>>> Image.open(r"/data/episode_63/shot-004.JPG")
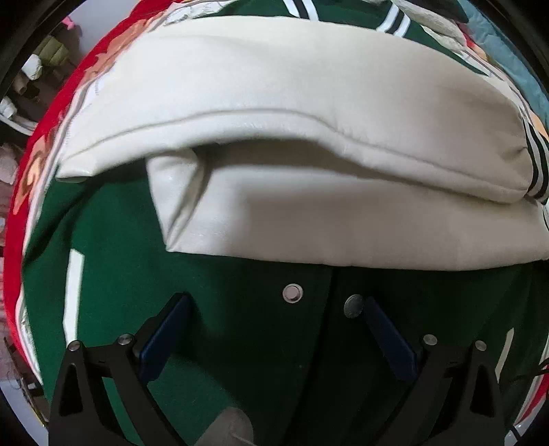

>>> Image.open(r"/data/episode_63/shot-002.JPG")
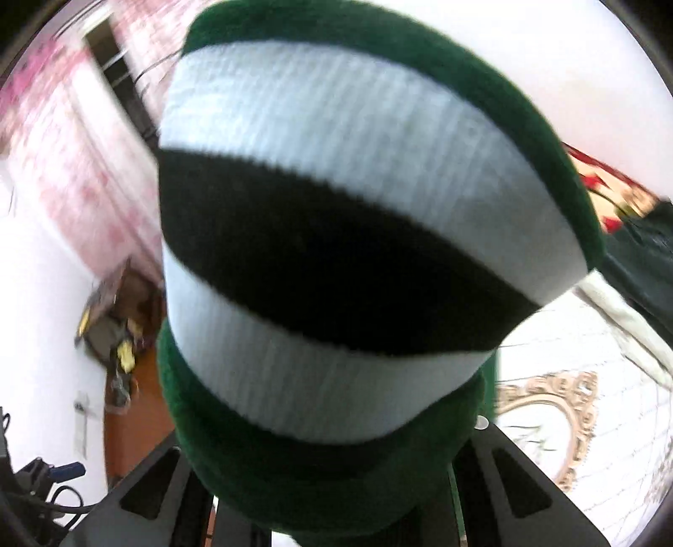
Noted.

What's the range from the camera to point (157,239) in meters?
1.496 m
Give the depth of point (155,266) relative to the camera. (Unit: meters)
1.568 m
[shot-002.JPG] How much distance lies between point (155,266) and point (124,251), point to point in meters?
0.279 m
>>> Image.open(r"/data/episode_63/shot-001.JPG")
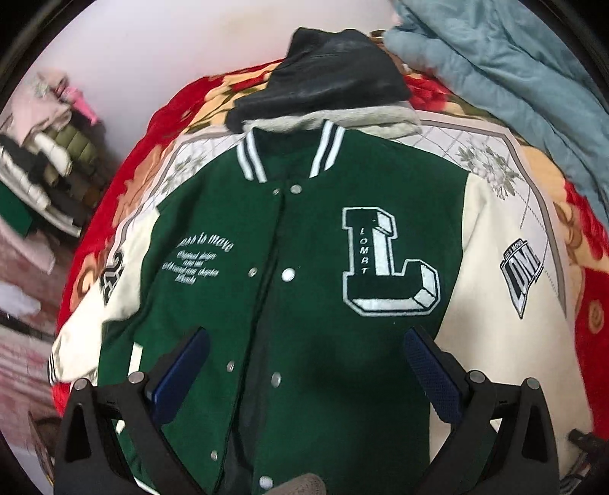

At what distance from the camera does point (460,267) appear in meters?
0.248 m
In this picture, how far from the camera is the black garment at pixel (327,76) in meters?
0.351 m
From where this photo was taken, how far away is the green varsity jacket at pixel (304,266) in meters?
0.297 m
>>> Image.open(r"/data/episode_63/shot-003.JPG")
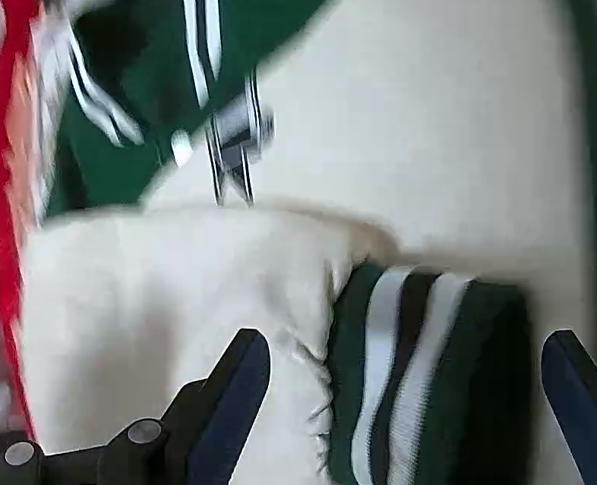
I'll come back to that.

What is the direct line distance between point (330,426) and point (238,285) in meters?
0.065 m
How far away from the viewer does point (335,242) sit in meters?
0.162 m
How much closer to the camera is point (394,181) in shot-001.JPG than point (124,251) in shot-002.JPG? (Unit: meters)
1.055 m
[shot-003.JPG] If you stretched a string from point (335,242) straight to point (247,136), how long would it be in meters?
0.077 m
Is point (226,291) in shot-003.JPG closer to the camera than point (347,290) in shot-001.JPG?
Yep
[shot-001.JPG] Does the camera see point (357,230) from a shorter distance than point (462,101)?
Yep
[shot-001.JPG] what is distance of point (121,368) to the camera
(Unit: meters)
0.268 m
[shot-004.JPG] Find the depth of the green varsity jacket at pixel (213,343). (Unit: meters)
0.107 m
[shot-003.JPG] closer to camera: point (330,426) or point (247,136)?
Point (330,426)
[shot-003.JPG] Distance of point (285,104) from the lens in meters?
0.196 m
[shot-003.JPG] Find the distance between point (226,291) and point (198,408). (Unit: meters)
0.106 m
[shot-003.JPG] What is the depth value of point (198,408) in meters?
0.087 m
